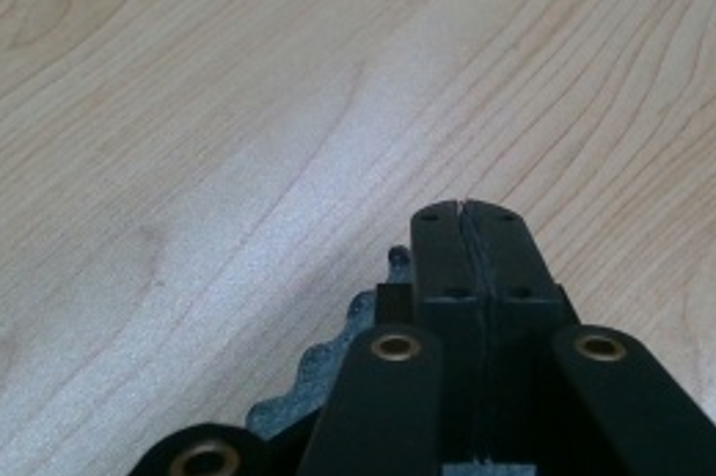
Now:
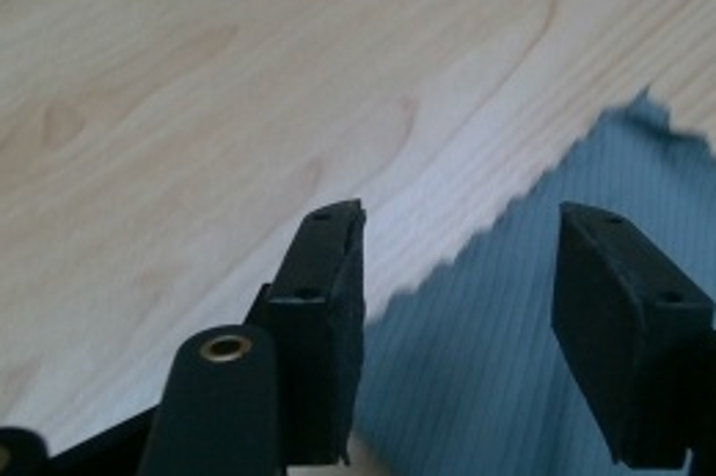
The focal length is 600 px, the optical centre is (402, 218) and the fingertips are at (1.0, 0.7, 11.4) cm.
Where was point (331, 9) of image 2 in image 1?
[50, 89]
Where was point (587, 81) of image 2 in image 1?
[401, 179]
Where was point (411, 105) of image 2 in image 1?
[157, 236]
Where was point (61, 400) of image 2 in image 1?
out of view
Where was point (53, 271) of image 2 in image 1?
out of view
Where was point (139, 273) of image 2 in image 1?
out of view
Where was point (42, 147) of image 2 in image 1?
out of view
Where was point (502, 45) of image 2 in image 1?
[288, 134]
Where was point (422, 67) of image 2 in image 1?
[176, 175]
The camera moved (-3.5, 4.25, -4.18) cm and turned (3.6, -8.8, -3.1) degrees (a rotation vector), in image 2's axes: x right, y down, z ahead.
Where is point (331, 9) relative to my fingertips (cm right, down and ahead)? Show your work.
Same point in image 1: (50, 89)
Lens distortion: small
With the camera's turn undone = (50, 89) rotated by (-3.6, 8.8, 3.1) degrees = (173, 121)
Shift in x = 173 - 331 = -158 px
Pixels from centre = 173 - 402 = -229 px
Depth = (focal length * move right - pixels from centre * move ahead) / shift = (600 * (-3.5) - (-229) * (-4.18)) / (-158) = (-2100 - 957.22) / (-158) = -3057.22 / (-158) = 19.3 cm
Right of the camera = (x - centre x) * depth / focal length = (331 - 402) * 19.3 / 600 = -2.3 cm
Down from the camera = (y - centre y) * depth / focal length = (9 - 218) * 19.3 / 600 = -6.7 cm
From the fingertips = (right, down, depth) - fingertips = (-2.3, -6.7, 19.3) - (1.0, 0.7, 11.4) = (-3.3, -7.4, 7.9) cm
Would the fingertips close on that exact spot? no
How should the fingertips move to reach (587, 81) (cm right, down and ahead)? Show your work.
Same point in image 1: (401, 179)
Lens distortion: small
With the camera's turn undone = (401, 179) rotated by (-3.6, 8.8, 3.1) degrees = (495, 219)
Shift in y = 219 - 81 = 138 px
Pixels from centre = 219 - 218 = 1 px
Depth = (focal length * move down - pixels from centre * move ahead) / shift = (600 * 4.25 - 1 * (-4.18)) / 138 = (2550 - (-4.18)) / 138 = 2554.18 / 138 = 18.5 cm
Right of the camera = (x - centre x) * depth / focal length = (587 - 402) * 18.5 / 600 = 5.7 cm
Down from the camera = (y - centre y) * depth / focal length = (81 - 218) * 18.5 / 600 = -4.2 cm
From the fingertips = (right, down, depth) - fingertips = (5.7, -4.2, 18.5) - (1.0, 0.7, 11.4) = (4.7, -4.9, 7.1) cm
Would the fingertips close on that exact spot? no
